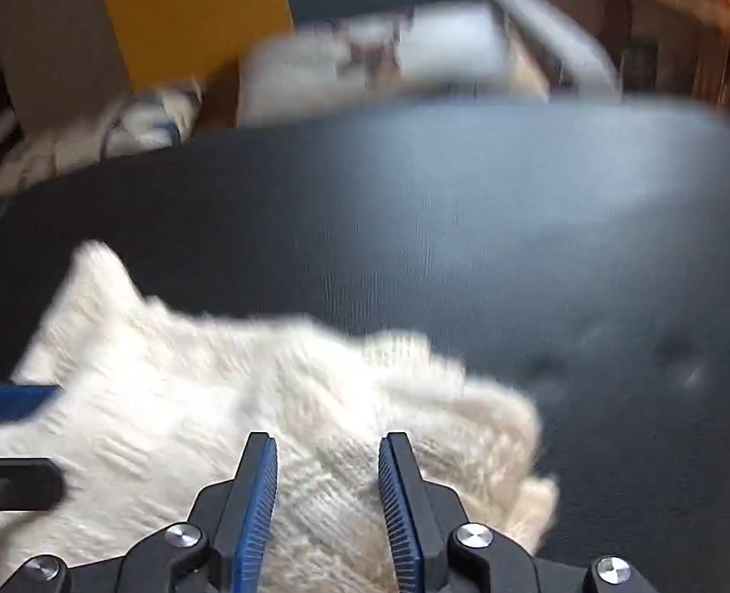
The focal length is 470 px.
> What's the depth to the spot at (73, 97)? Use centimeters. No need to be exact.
~93 centimeters
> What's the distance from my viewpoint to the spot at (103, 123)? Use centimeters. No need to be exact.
~80 centimeters
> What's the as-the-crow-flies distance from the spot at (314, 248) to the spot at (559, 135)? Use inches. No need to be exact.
~10 inches
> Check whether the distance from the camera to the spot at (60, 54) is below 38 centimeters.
no
